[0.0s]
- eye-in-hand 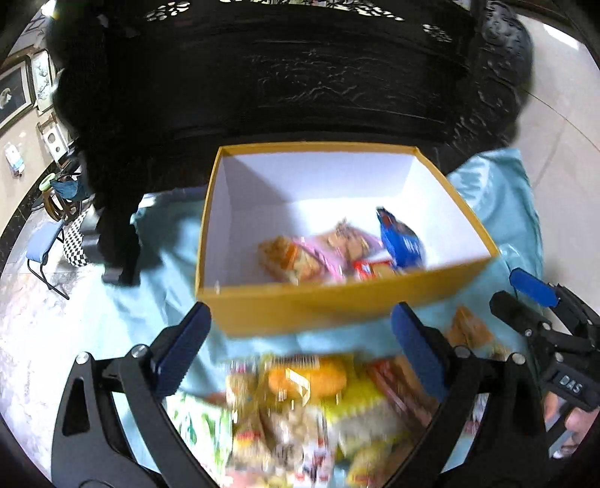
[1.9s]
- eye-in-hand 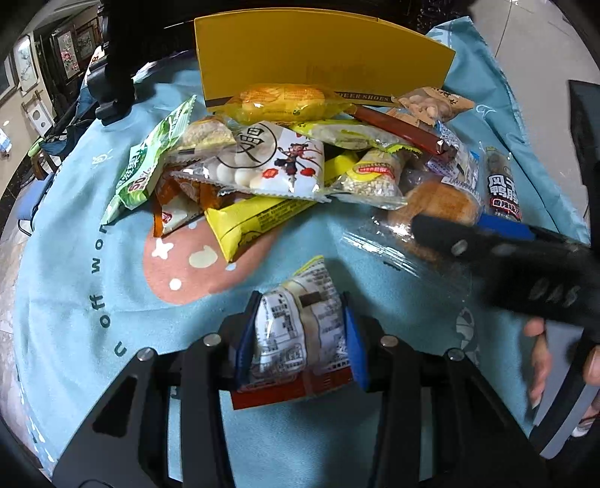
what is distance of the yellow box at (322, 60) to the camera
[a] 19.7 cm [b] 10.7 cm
a
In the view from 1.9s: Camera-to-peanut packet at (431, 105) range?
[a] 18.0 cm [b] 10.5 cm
a
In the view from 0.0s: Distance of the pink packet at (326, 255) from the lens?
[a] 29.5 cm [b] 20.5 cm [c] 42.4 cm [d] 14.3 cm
a
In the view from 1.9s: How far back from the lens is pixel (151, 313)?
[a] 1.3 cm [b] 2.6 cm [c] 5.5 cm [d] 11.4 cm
d
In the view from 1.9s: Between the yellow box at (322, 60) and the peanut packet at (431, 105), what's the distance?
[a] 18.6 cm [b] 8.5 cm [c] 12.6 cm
c
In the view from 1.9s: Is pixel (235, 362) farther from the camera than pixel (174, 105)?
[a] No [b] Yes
a
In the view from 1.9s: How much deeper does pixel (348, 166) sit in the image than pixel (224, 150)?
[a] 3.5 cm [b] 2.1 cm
a
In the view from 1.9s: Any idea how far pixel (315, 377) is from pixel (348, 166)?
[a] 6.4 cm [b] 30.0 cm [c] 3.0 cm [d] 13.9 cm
d
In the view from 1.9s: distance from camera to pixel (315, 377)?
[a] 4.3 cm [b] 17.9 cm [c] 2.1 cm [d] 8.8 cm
d
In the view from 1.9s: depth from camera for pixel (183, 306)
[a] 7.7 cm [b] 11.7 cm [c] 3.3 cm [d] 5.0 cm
b
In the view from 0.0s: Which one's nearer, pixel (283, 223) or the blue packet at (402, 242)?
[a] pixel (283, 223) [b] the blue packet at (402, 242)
b
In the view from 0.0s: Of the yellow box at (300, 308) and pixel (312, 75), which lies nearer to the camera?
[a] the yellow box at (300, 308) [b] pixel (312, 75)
a
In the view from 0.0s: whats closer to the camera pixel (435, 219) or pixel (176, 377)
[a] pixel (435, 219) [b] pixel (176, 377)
b
